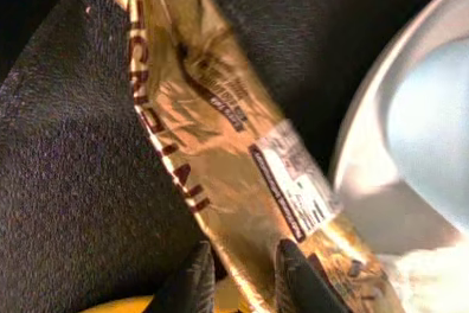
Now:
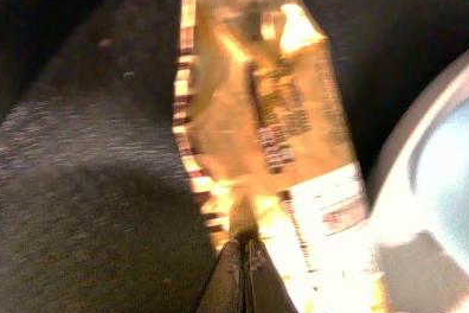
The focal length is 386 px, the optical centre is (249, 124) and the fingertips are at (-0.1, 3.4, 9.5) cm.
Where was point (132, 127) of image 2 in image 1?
[115, 88]
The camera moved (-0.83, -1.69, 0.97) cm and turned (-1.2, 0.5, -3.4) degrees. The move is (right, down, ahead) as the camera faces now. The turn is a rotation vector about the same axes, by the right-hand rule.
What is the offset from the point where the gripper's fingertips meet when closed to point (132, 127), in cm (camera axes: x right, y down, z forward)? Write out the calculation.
Same point in image 1: (115, 88)
Lens distortion: small
Without the rotation = (115, 88) rotated by (1.2, -0.5, 3.4) degrees = (114, 72)
Shift in y = 72 − 127 = -55 px
Pixels from centre = 72 − 124 = -52 px
Depth = (focal length × move down − pixels from centre × move ahead) ÷ shift = (386 × (-1.69) − (-52) × 0.97) ÷ (-55) = (-652.34 − (-50.44)) ÷ (-55) = -601.9 ÷ (-55) = 10.9 cm
Right of the camera = (x − centre x) × depth ÷ focal length = (132 − 249) × 10.9 ÷ 386 = -3.3 cm
Down from the camera = (y − centre y) × depth ÷ focal length = (127 − 124) × 10.9 ÷ 386 = 0.1 cm
Offset = (right, down, depth) − fingertips = (-3.3, 0.1, 10.9) − (-0.1, 3.4, 9.5) = (-3.2, -3.3, 1.4) cm
Between the fingers? no
